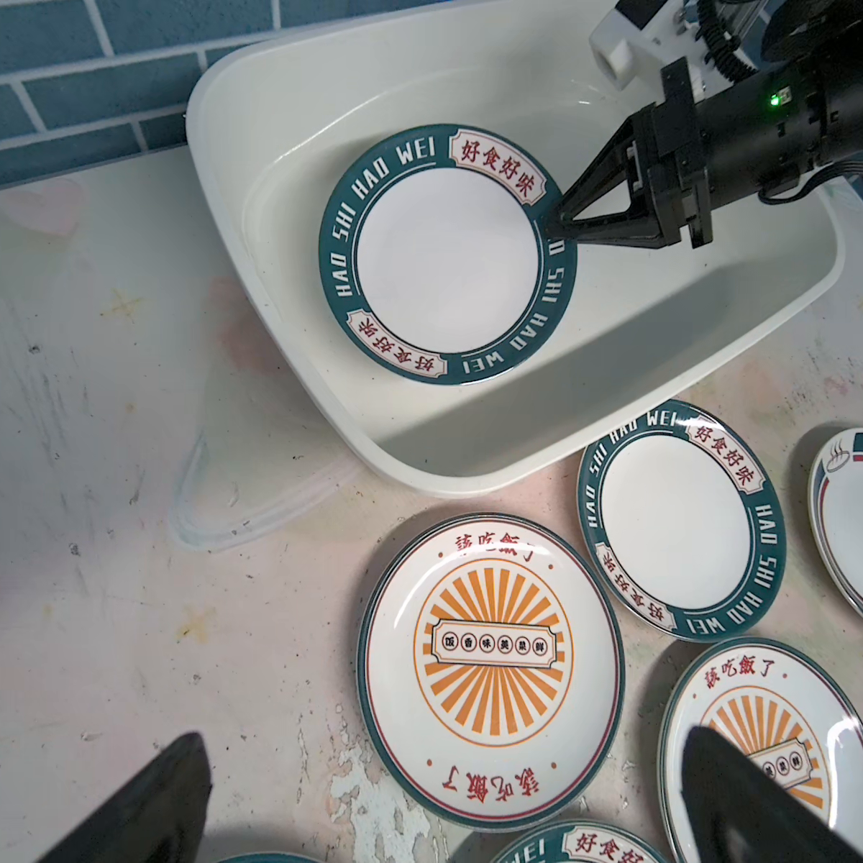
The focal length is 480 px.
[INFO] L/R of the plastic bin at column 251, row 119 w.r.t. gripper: left
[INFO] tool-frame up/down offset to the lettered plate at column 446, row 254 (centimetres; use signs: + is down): -5.3
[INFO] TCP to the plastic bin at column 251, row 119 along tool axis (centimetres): 33.7
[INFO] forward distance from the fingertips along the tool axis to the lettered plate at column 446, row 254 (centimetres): 31.7
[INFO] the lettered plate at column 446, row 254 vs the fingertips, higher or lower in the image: higher
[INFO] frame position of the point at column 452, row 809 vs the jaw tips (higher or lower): lower
